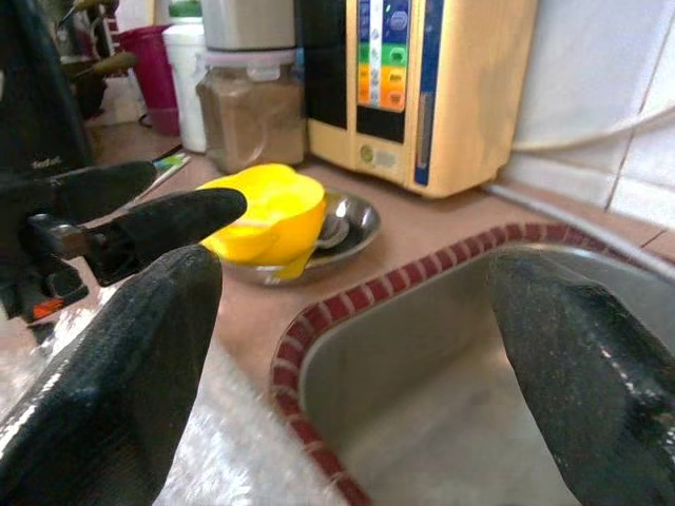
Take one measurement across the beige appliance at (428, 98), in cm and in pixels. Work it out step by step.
Physical size ≈ 24.2 cm
Opposite edges: (307, 98), (519, 98)
Size in the image = 519 − 307 = 212 px
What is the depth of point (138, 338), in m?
0.063
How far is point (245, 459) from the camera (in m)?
0.158
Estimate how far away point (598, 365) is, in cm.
6.2
